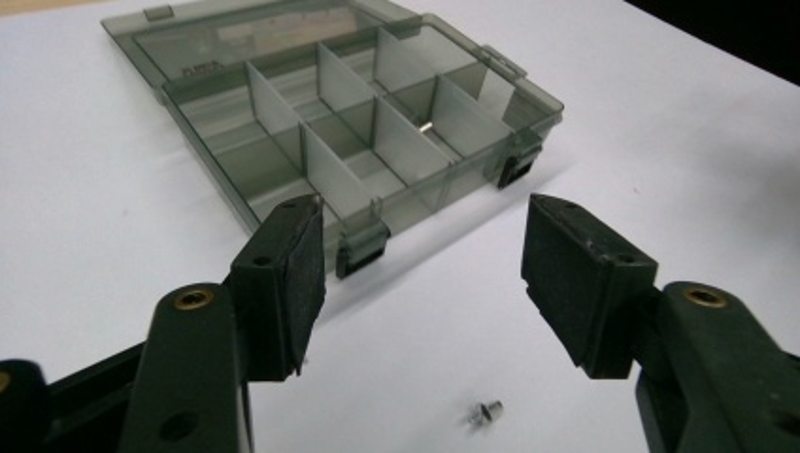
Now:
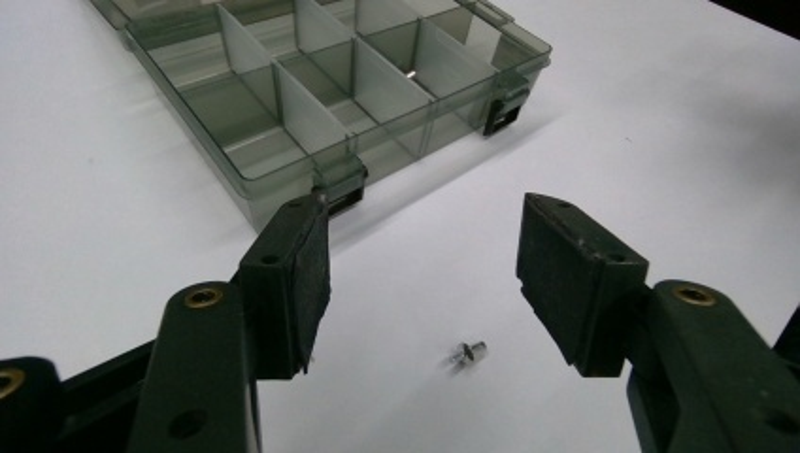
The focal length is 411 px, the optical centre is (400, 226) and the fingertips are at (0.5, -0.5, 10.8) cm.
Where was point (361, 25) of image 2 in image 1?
[379, 72]
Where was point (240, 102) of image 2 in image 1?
[265, 155]
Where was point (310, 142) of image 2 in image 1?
[332, 195]
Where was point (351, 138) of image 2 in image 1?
[377, 203]
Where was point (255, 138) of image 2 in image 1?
[279, 191]
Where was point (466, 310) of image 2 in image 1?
[480, 368]
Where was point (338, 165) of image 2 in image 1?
[364, 229]
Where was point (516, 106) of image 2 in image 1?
[529, 162]
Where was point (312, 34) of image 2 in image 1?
[333, 87]
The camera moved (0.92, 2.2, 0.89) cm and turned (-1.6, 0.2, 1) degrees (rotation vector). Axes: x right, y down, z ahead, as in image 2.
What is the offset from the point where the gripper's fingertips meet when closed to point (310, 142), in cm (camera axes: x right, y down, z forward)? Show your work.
Match in image 1: (332, 195)
Lens distortion: small
Corrected for the turn = (332, 195) rotated by (1.6, -0.2, -1) degrees = (330, 185)
Parallax in y = 185 - 142 = 43 px
Pixels from centre = 185 - 226 = -41 px
Depth = (focal length × move down - pixels from centre × move ahead) / parallax = (411 × 2.2 - (-41) × 0.89) / 43 = (904.2 - (-36.49)) / 43 = 940.69 / 43 = 21.9 cm
Right of the camera = (x - centre x) × depth / focal length = (310 - 400) × 21.9 / 411 = -4.8 cm
Down from the camera = (y - centre y) × depth / focal length = (142 - 226) × 21.9 / 411 = -4.5 cm
Offset = (right, down, depth) - fingertips = (-4.8, -4.5, 21.9) - (0.5, -0.5, 10.8) = (-5.3, -4.0, 11.1) cm
Between the fingers? no
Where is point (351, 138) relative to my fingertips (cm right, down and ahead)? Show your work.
Match in image 1: (377, 203)
Lens distortion: small
Corrected for the turn = (377, 203) rotated by (1.6, -0.2, -1) degrees = (375, 192)
Parallax in y = 192 - 138 = 54 px
Pixels from centre = 192 - 226 = -34 px
Depth = (focal length × move down - pixels from centre × move ahead) / parallax = (411 × 2.2 - (-34) × 0.89) / 54 = (904.2 - (-30.26)) / 54 = 934.46 / 54 = 17.3 cm
Right of the camera = (x - centre x) × depth / focal length = (351 - 400) × 17.3 / 411 = -2.1 cm
Down from the camera = (y - centre y) × depth / focal length = (138 - 226) × 17.3 / 411 = -3.7 cm
Offset = (right, down, depth) - fingertips = (-2.1, -3.7, 17.3) - (0.5, -0.5, 10.8) = (-2.6, -3.2, 6.5) cm
Between the fingers? no
